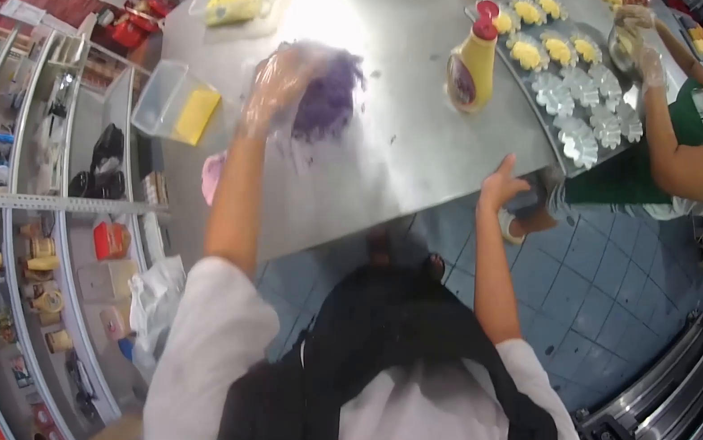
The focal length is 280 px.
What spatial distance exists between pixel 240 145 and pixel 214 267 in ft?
0.479

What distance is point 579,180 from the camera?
1.193 m

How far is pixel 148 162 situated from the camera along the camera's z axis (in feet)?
5.960

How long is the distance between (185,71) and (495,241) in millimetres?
671

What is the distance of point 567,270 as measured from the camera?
1212 millimetres

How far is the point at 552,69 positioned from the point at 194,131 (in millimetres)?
832

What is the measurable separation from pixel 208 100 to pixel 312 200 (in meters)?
0.385

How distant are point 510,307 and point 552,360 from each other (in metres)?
1.492

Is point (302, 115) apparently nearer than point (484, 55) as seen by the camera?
No

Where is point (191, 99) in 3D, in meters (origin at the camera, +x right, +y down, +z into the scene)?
(-0.407, -0.312, 0.572)

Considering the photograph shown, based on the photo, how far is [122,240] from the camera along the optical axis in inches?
45.35

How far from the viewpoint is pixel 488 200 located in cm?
43.8

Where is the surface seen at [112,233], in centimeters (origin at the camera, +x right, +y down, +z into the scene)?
(-132.4, 6.7, 109.8)

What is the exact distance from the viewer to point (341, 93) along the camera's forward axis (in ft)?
1.631

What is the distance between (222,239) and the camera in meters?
0.309

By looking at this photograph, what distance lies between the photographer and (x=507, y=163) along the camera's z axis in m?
0.449

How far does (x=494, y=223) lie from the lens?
0.434 m

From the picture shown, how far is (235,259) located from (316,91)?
332mm

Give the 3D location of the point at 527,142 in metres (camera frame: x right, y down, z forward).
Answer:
(0.344, -0.153, 0.445)
